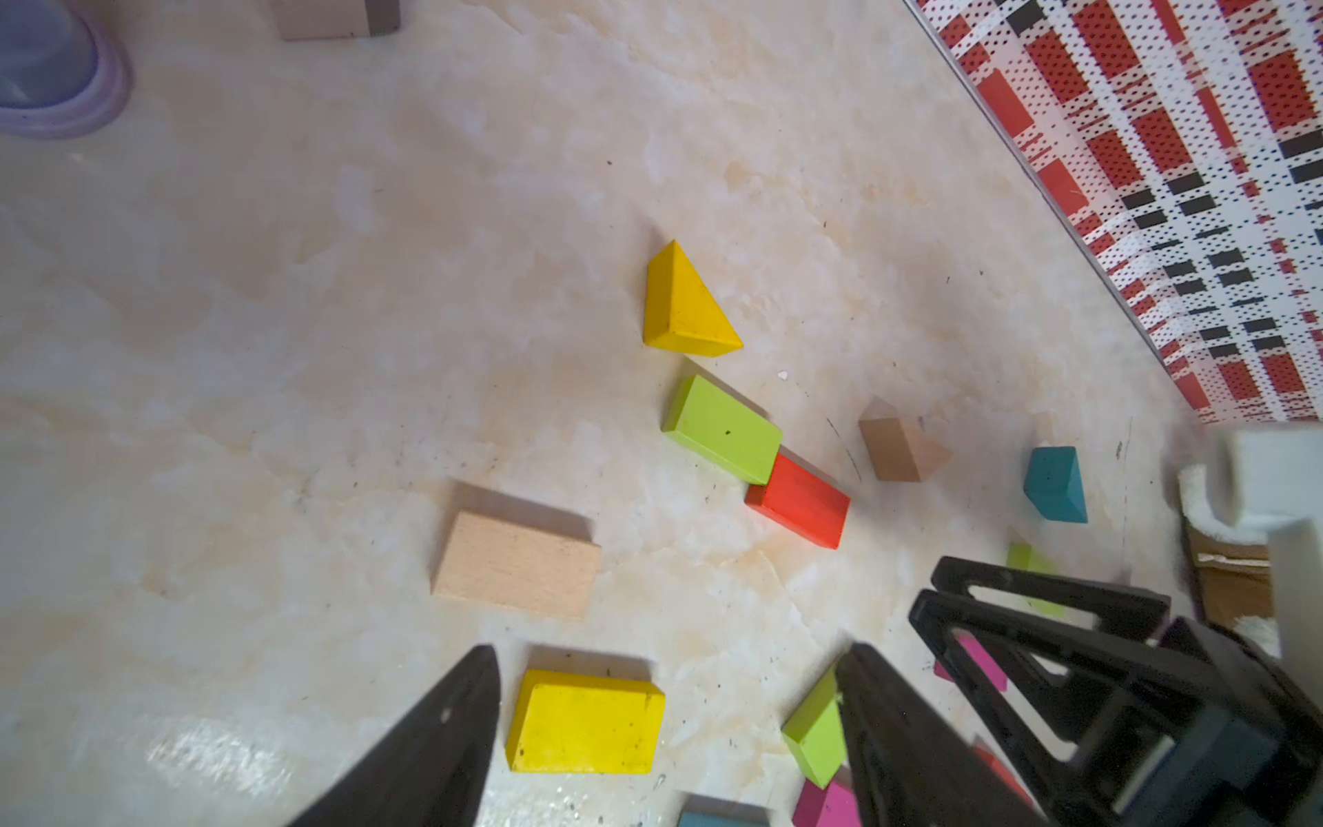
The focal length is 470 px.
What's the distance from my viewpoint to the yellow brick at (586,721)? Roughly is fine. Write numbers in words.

seven inches

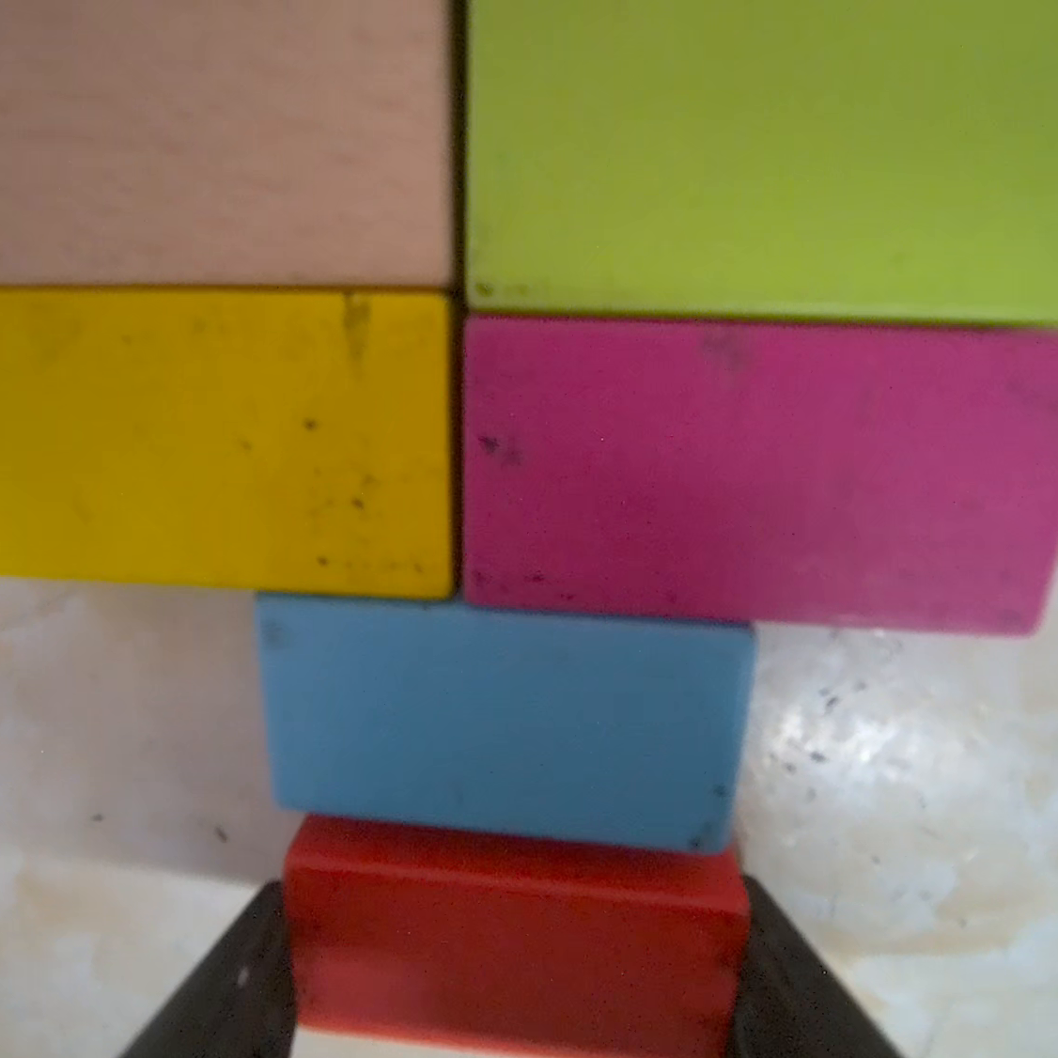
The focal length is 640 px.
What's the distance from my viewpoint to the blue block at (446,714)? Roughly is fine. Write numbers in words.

three inches

